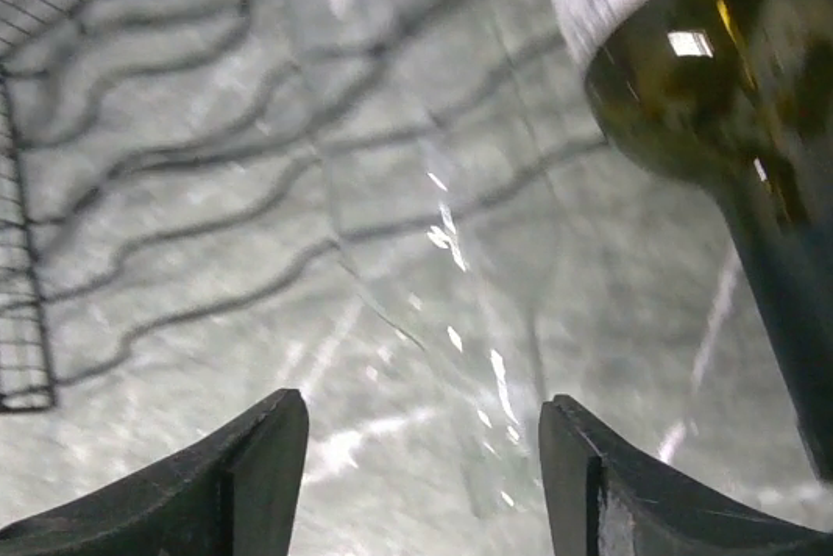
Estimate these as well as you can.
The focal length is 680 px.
You're trying to reach the dark labelled wine bottle near <727, 78>. Move left or right? -> right
How far forward, along the gripper's axis, is the dark labelled wine bottle near <727, 78> from the tips of the jaws? I need it in millimeters. Roughly is fine. Just the number. -> 66
